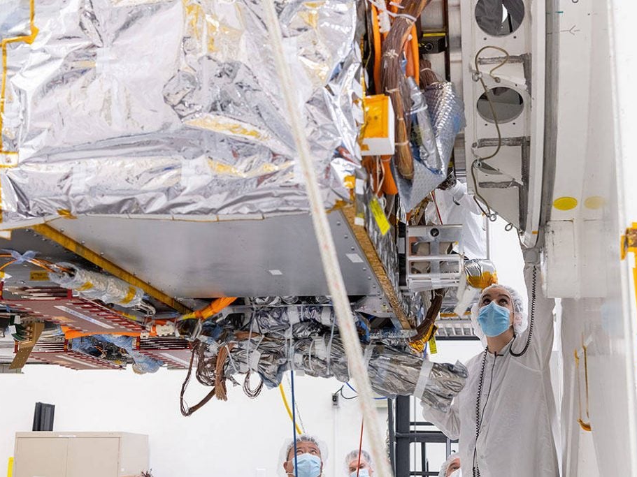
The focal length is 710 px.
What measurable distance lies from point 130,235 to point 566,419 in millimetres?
1551

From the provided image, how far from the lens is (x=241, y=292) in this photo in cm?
251

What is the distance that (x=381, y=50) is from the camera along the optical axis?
1.74 m

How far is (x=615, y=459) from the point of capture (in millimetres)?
1297

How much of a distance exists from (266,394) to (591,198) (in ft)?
18.2

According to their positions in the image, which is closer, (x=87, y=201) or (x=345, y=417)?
(x=87, y=201)

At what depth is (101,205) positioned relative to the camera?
5.15 ft

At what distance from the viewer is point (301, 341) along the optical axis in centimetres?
294

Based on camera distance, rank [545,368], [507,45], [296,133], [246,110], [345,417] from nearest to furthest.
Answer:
[296,133] < [246,110] < [507,45] < [545,368] < [345,417]

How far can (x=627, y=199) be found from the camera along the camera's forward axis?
109cm

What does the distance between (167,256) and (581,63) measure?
1212mm

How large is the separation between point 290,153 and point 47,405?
6333mm

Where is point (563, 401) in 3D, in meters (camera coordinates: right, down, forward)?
(0.84, 0.56, 2.44)

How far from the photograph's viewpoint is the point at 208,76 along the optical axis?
1.46m

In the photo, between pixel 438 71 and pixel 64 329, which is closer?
pixel 438 71

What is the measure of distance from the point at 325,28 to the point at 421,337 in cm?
199

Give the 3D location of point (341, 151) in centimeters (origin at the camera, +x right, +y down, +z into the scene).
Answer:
(5, -18, 146)

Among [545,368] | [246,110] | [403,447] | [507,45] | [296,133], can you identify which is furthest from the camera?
[403,447]

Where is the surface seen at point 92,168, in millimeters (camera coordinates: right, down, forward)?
(-487, -151, 1548)

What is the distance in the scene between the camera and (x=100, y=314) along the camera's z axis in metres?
2.53

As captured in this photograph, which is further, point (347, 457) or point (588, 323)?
point (347, 457)

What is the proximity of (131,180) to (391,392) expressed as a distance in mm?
1567

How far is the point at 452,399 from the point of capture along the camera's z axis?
2.68 m
